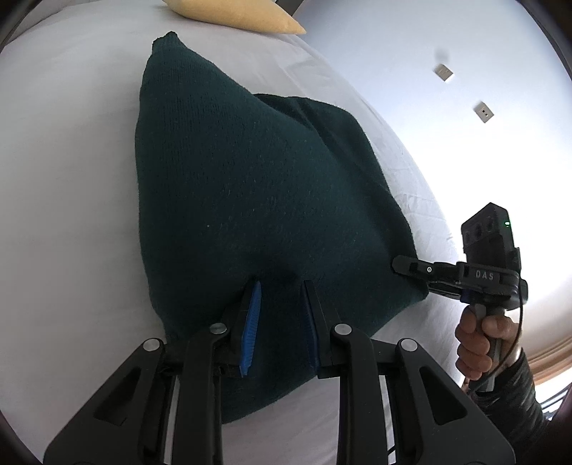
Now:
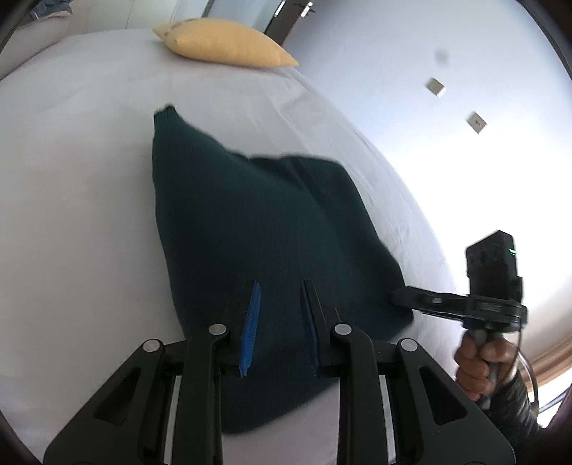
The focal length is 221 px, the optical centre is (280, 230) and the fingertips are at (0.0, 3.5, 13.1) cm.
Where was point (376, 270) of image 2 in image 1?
[388, 232]
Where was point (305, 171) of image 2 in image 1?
[313, 113]
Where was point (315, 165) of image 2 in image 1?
[323, 109]
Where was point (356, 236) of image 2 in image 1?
[369, 192]
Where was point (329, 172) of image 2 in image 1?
[339, 118]
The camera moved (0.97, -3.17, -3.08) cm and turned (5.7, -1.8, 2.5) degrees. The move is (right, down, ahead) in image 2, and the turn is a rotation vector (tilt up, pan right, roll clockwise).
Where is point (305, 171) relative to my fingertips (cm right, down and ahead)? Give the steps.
Same point in image 1: (313, 113)
Lens distortion: too large to triangulate
Depth by eye ≈ 26.4 cm
Right of the camera ≈ 3.1 cm
Down from the camera ≈ -7.2 cm
From the fingertips = (right, down, depth) - fingertips = (3.1, -7.2, 26.4) - (0.0, 3.5, 13.1) = (3.1, -10.7, 13.3) cm
Would closing now pinch that exact spot? no
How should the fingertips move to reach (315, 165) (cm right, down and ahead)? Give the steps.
Same point in image 1: (323, 109)
Lens distortion: too large to triangulate
Depth by eye ≈ 27.2 cm
Right of the camera ≈ 4.4 cm
Down from the camera ≈ -8.3 cm
From the fingertips = (right, down, depth) - fingertips = (4.4, -8.3, 27.2) - (0.0, 3.5, 13.1) = (4.4, -11.8, 14.1) cm
Would closing now pinch that exact spot? no
